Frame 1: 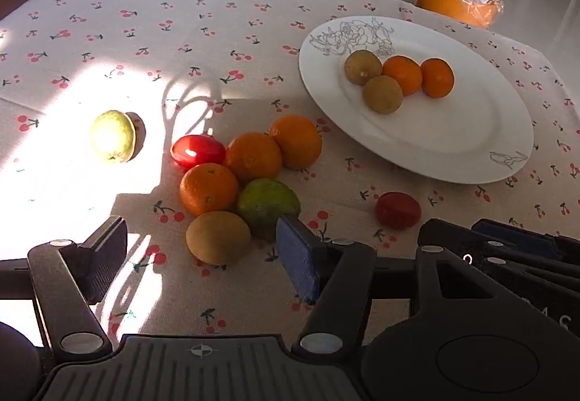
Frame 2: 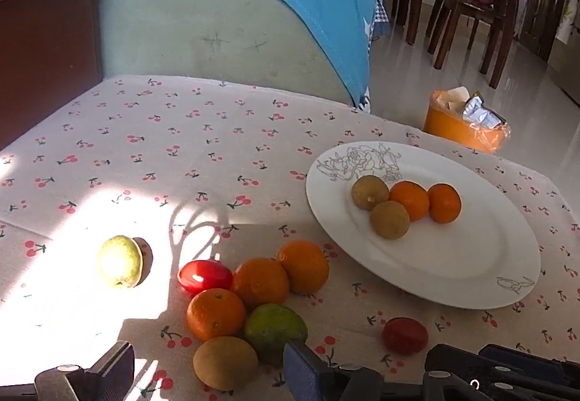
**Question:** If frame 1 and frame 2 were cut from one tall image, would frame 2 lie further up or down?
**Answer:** Up.

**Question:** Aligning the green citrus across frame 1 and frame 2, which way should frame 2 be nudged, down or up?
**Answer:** Up.

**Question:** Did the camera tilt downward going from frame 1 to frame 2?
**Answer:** No.

